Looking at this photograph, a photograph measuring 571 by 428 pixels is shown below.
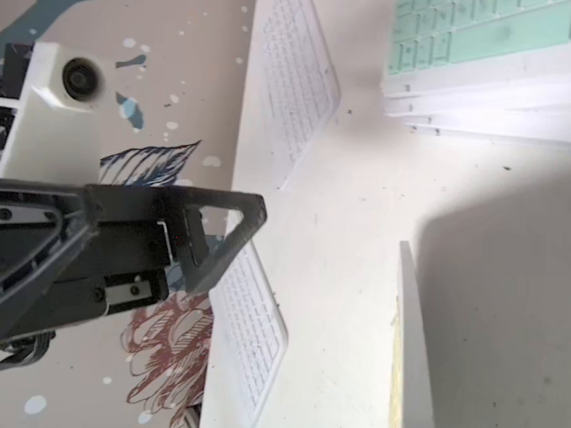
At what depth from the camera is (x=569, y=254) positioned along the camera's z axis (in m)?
0.204

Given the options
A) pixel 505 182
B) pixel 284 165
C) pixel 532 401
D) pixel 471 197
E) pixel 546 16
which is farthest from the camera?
pixel 284 165

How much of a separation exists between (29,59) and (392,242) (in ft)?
0.798

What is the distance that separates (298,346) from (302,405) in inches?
2.13

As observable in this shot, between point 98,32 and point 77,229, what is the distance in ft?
1.949

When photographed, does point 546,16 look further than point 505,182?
No

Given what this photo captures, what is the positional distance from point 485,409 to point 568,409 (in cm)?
5.6

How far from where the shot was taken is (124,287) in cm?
29.8

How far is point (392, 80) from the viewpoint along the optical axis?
0.305m

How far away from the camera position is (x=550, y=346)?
0.211 metres

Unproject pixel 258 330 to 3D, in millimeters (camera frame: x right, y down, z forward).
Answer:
(-25, 130, 571)

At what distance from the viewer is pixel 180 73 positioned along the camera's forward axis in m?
0.761

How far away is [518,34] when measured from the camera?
0.206 metres

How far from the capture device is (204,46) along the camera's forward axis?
2.516 feet

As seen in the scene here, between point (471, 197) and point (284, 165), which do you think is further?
point (284, 165)

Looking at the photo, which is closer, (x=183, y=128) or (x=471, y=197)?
(x=471, y=197)

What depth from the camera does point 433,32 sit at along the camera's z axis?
0.889 ft

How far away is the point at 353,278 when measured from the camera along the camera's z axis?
394mm

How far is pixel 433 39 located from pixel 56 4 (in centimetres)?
59.3

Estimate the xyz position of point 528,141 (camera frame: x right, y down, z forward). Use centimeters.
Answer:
(14.1, -4.0, 23.4)

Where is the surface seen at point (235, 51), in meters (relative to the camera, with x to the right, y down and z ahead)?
(-0.071, -0.251, 0.784)

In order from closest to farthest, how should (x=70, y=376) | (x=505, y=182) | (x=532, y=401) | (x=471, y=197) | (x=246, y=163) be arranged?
(x=532, y=401) < (x=505, y=182) < (x=471, y=197) < (x=246, y=163) < (x=70, y=376)

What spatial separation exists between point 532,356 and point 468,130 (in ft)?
0.447
